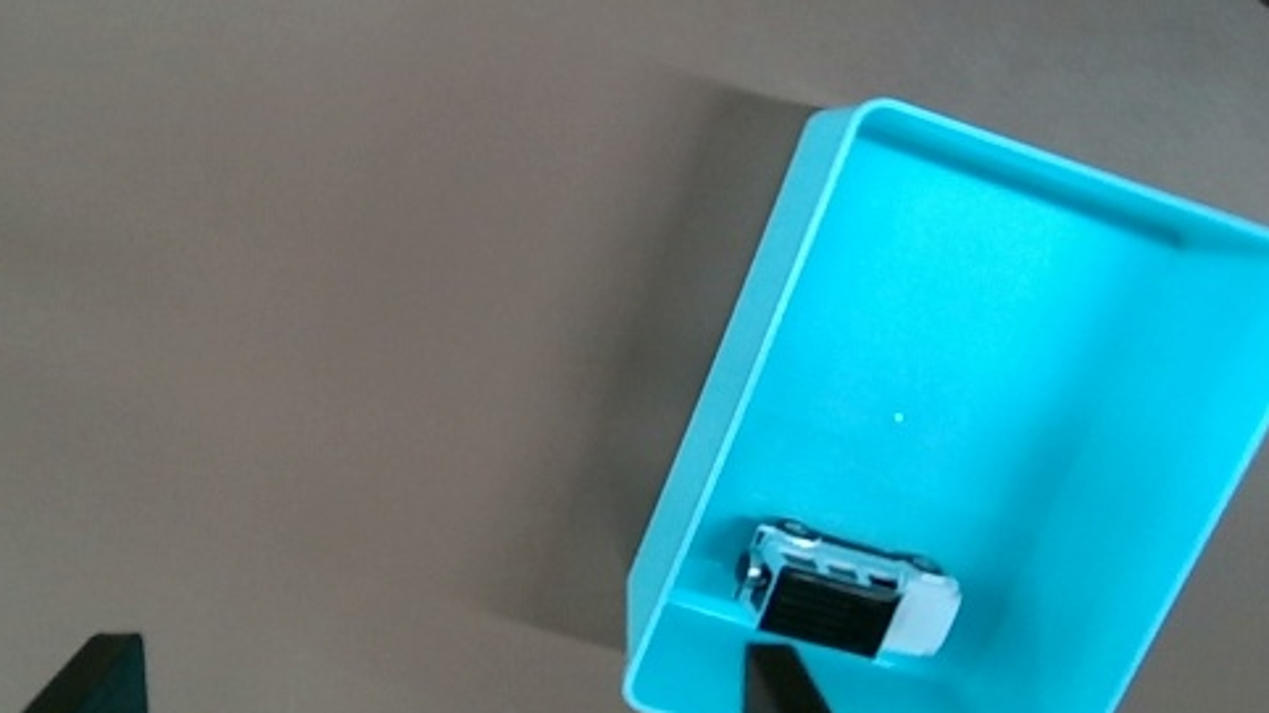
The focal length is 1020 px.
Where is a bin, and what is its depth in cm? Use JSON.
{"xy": [1041, 343], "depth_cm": 56.7}
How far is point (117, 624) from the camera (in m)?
0.61
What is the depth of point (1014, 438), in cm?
58.1
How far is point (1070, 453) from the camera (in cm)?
58.2
